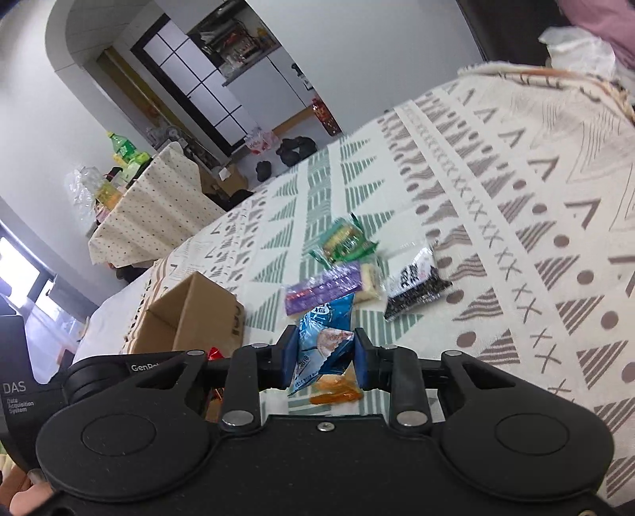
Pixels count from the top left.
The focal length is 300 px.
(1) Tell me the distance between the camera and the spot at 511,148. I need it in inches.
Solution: 12.0 inches.
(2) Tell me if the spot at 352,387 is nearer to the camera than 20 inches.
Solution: Yes.
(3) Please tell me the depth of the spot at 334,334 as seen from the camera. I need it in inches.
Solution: 5.0 inches.
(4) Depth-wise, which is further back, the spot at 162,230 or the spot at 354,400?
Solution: The spot at 162,230.
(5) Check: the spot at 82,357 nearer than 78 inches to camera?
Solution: Yes.
